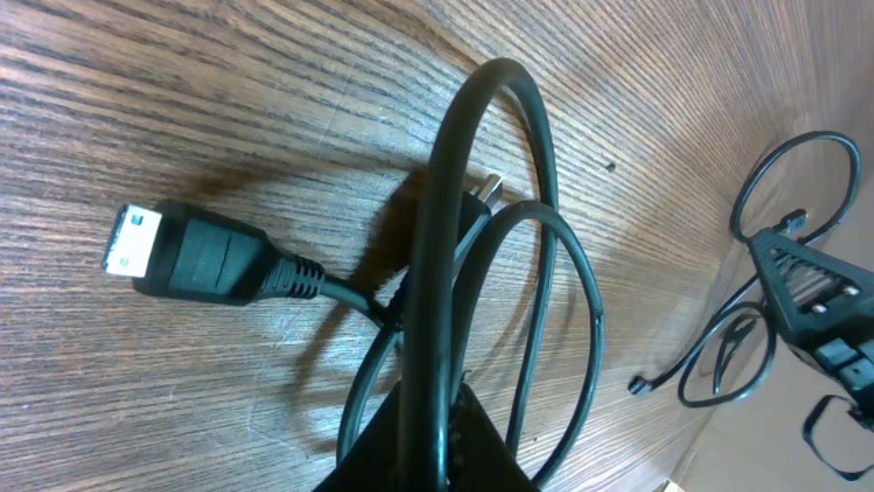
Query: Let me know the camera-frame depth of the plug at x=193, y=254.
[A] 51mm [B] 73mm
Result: B
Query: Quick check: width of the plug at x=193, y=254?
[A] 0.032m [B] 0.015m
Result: B
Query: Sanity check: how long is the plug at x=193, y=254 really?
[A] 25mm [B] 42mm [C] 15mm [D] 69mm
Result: B
